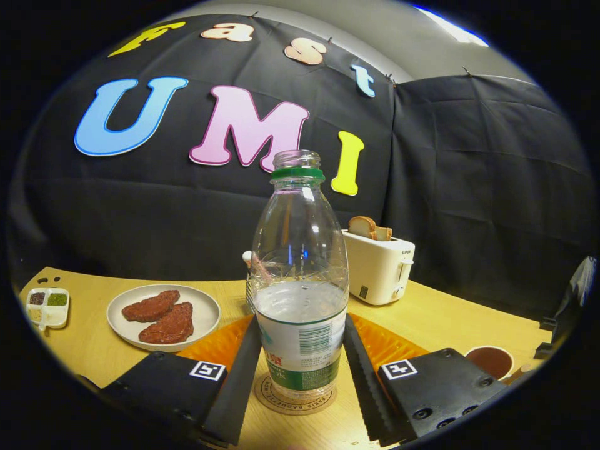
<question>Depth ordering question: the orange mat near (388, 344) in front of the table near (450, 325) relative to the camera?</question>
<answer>yep</answer>
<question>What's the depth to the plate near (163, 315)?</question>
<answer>23.8 cm</answer>
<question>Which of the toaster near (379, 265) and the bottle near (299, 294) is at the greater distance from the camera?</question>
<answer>the toaster</answer>
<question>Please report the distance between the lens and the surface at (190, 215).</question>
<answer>43.9 cm</answer>
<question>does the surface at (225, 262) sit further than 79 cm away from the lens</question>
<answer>nope</answer>
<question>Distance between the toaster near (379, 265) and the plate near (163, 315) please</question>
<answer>41.3 cm</answer>
